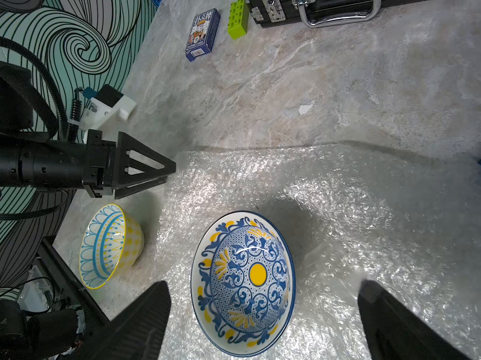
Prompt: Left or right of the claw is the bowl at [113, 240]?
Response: Left.

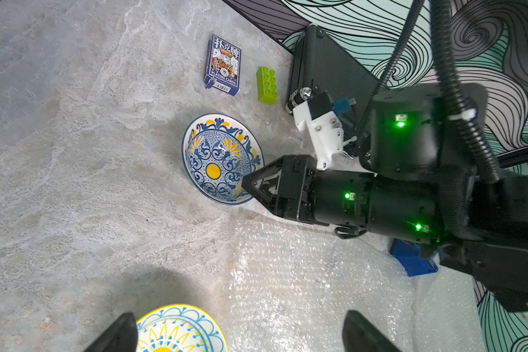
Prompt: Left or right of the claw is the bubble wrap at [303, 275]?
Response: Right.

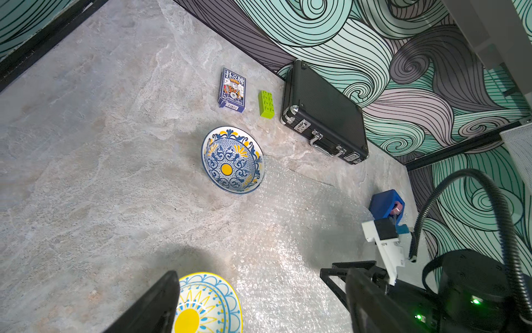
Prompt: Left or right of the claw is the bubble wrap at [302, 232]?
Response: Right.

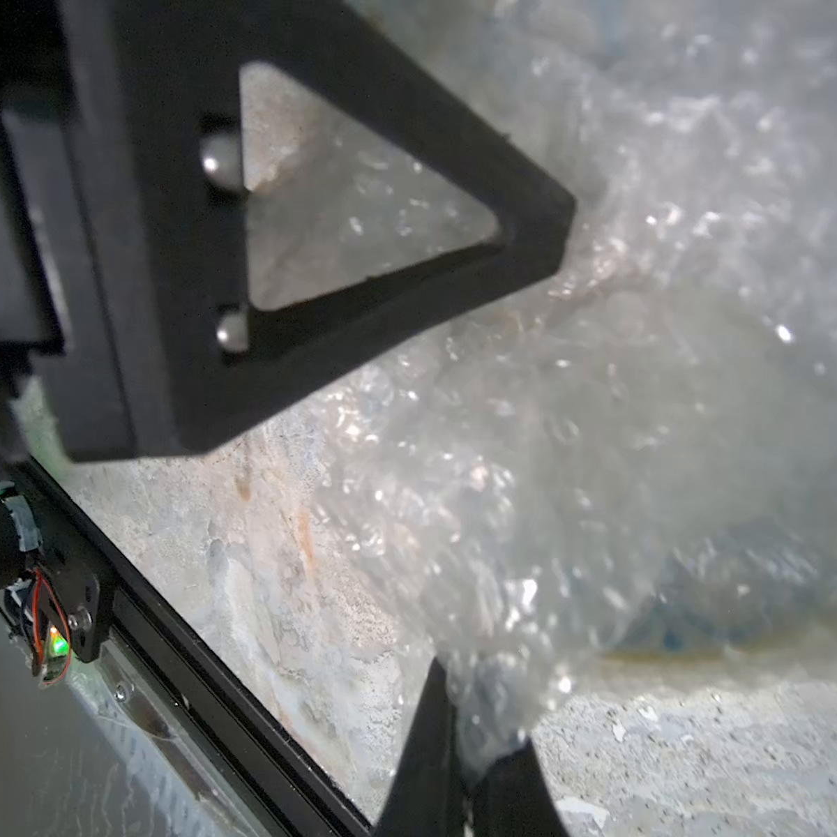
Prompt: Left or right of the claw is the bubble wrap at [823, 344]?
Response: Right.

